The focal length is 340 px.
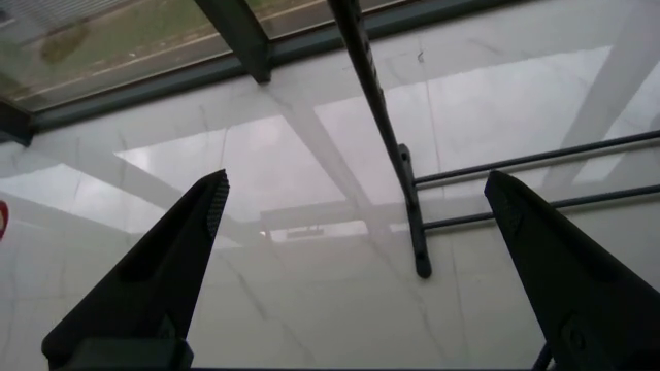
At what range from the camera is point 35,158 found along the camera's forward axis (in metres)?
1.488

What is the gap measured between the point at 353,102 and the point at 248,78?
43.5cm

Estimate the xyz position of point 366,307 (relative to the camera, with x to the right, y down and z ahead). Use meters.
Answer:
(0.104, 0.314, 0.857)

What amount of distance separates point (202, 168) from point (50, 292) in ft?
2.376

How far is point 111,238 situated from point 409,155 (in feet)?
3.500

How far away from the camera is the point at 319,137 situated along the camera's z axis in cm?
106.8

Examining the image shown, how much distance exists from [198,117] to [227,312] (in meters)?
0.712

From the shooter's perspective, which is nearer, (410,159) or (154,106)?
(410,159)

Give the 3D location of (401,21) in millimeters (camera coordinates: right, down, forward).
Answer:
(244, -530, 1070)

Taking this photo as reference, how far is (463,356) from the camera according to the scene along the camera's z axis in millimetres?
753

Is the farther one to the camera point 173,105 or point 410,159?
point 173,105

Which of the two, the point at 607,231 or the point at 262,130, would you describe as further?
the point at 262,130

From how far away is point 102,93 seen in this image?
4.676 feet

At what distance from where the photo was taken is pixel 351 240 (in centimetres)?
92.8

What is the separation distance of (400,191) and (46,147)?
1.567 meters

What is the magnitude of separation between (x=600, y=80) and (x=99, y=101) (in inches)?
69.72

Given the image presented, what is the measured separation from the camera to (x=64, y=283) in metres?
1.188

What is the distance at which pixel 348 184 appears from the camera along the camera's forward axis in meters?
0.986

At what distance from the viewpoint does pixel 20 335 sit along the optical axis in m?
1.178

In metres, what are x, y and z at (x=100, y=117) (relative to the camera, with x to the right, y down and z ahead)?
(-0.974, -0.292, 1.435)

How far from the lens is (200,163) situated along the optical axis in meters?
1.176
